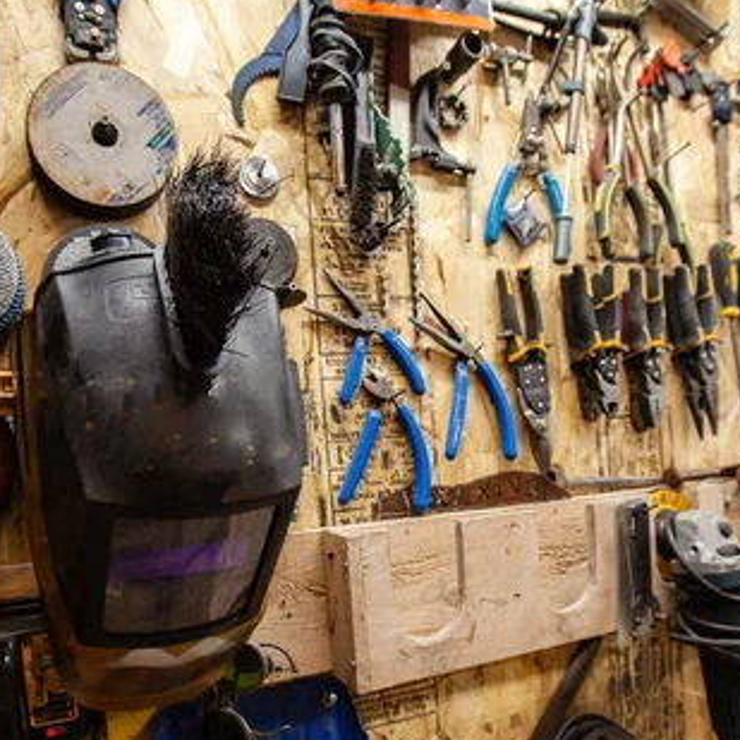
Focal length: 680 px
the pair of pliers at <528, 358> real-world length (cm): 21.9
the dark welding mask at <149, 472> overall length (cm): 28.3
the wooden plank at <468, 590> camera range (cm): 65.5
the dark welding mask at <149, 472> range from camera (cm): 38.7
